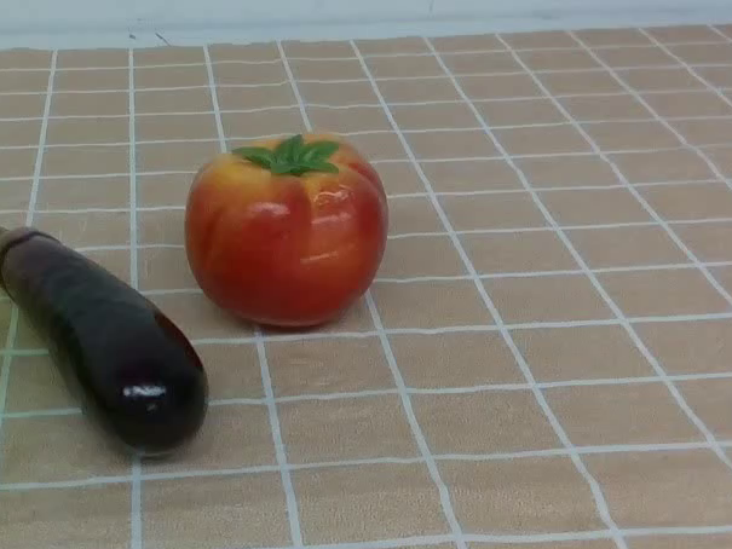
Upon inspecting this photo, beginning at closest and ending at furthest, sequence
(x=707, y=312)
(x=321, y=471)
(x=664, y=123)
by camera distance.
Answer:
1. (x=321, y=471)
2. (x=707, y=312)
3. (x=664, y=123)

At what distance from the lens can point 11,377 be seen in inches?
15.23

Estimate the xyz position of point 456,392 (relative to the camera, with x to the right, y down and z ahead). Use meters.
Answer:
(0.032, 0.042, 0.397)

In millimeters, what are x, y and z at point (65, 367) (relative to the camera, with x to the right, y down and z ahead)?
(-101, 31, 359)

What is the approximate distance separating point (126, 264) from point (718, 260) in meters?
0.253

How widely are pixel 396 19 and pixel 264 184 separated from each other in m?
0.412

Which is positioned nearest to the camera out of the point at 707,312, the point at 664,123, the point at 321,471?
the point at 321,471

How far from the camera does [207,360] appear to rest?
1.326ft

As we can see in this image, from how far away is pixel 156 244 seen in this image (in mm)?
482

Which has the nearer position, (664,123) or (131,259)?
(131,259)

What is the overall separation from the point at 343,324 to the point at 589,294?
0.346 ft

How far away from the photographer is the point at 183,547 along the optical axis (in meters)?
0.315

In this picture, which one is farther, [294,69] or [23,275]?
[294,69]

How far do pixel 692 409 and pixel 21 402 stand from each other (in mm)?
235

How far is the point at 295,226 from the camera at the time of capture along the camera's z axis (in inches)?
14.96

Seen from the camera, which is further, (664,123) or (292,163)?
(664,123)

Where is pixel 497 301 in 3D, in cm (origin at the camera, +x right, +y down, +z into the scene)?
(5.3, 1.1, 45.6)

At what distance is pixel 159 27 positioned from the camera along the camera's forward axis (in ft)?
2.406

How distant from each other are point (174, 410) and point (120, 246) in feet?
0.550

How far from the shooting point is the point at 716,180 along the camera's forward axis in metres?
0.569

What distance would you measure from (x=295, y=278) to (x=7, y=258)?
0.114 metres

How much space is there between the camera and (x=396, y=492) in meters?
0.346

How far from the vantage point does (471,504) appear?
343 millimetres
